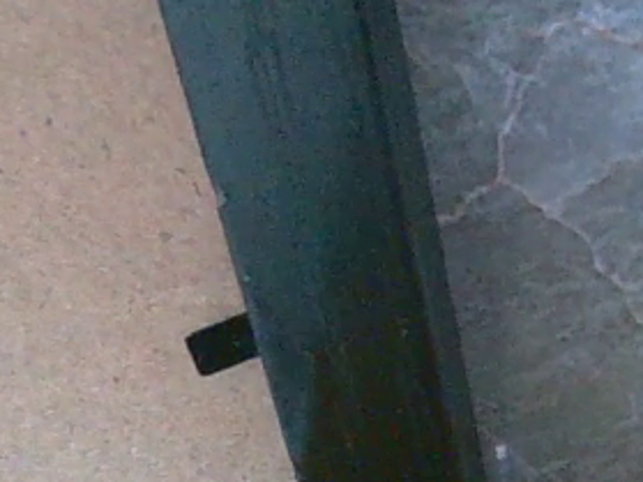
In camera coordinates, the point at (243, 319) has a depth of 3.6 inches.
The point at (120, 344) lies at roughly 3.7 inches from the camera.
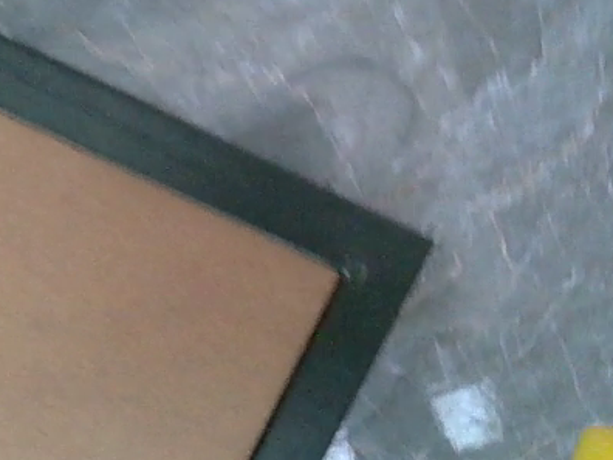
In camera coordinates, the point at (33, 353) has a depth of 6.1 inches.
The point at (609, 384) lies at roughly 6.4 inches from the camera.
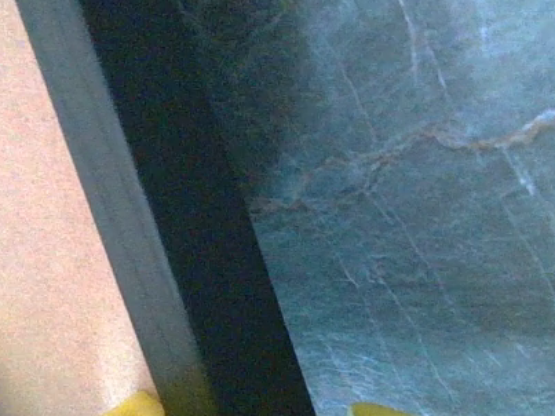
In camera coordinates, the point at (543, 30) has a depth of 3.0 inches.
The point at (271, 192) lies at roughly 4.8 inches from the camera.
